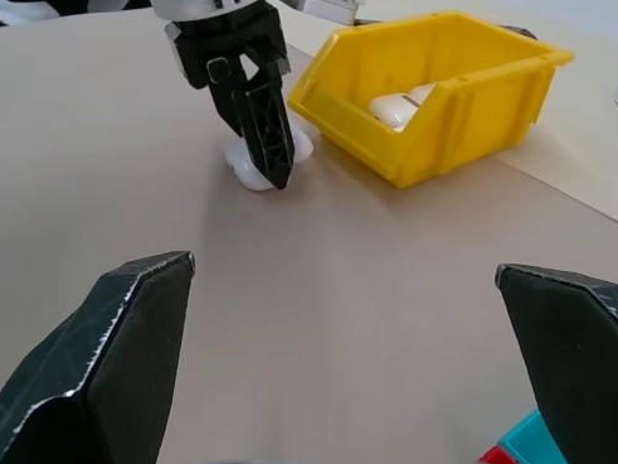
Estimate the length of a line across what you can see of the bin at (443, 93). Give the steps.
Actual size ≈ 16.6 cm
Edges: (345, 30), (519, 143)
Size in the image = √((519 - 345)² + (143 - 30)²) = 207 px
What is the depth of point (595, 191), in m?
0.36
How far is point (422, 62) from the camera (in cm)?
42.9
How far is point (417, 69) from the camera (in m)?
0.43
